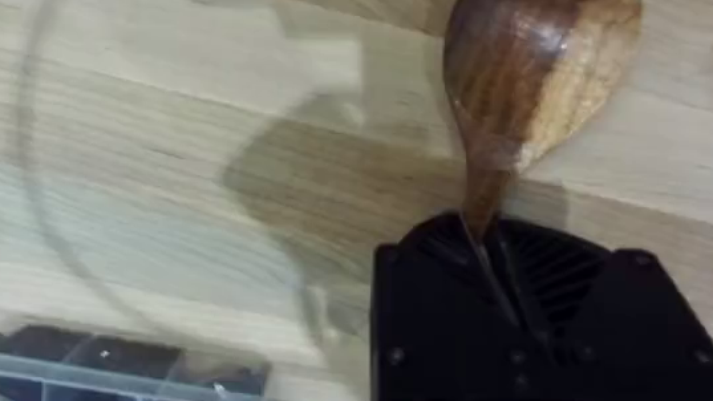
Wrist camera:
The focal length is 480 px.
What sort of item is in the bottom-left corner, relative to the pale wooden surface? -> A compartmented container on the surface
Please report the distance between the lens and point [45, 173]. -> 20.7 centimeters
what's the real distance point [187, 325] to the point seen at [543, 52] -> 19.1 centimeters
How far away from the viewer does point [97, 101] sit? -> 19.7 centimeters
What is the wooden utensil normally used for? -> Stirring or serving food
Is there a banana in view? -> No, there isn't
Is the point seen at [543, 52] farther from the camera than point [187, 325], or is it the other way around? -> point [187, 325]
